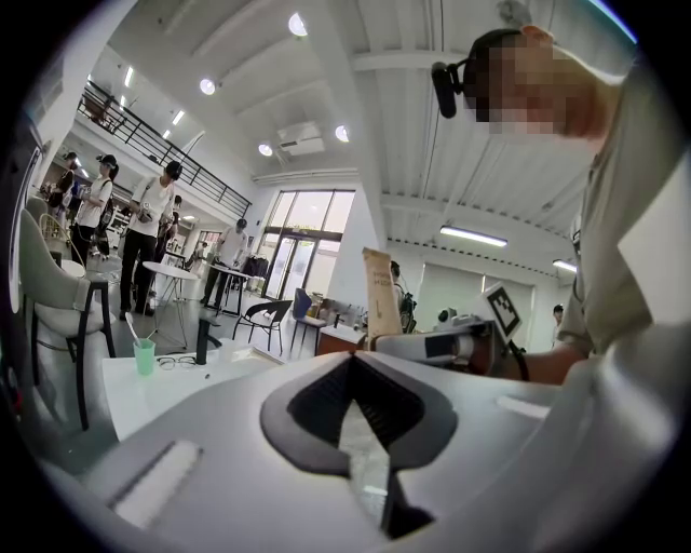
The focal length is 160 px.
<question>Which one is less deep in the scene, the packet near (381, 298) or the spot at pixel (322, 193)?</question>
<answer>the packet near (381, 298)</answer>
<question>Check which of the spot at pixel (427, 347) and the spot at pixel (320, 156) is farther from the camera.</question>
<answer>the spot at pixel (320, 156)</answer>
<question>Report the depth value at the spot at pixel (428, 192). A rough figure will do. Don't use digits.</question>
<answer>seven feet</answer>
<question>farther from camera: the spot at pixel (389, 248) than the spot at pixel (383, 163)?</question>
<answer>yes</answer>
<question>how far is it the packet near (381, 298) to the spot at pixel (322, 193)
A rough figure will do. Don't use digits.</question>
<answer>nineteen feet</answer>
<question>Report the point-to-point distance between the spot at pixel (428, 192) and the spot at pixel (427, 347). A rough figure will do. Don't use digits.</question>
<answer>eight feet</answer>
